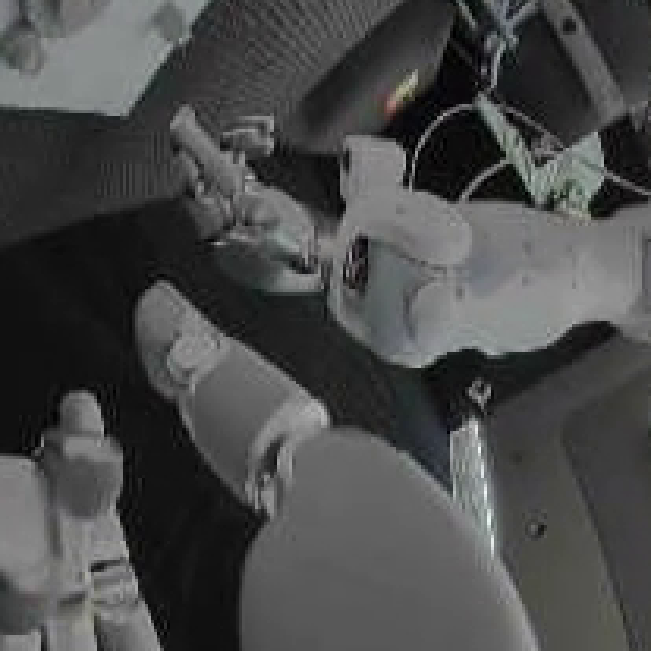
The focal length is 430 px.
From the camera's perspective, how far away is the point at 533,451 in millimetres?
3111

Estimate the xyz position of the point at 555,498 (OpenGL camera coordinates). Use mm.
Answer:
(1693, -848, -2821)

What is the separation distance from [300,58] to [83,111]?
0.372 meters

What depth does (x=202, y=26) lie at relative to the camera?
339mm

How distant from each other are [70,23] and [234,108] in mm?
387

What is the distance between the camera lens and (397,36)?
1.437 m

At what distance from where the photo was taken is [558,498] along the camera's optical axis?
2811 mm

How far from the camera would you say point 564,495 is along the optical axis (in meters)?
2.787

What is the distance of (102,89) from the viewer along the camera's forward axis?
0.284m

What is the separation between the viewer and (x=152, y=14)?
10.44 inches

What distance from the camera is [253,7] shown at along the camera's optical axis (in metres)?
0.378

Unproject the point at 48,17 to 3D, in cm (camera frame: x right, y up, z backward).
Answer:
(-12.2, 13.5, -17.0)

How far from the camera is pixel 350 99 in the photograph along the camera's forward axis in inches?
61.86

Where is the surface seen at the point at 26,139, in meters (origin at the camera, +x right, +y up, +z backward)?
(-0.197, 0.121, -0.248)
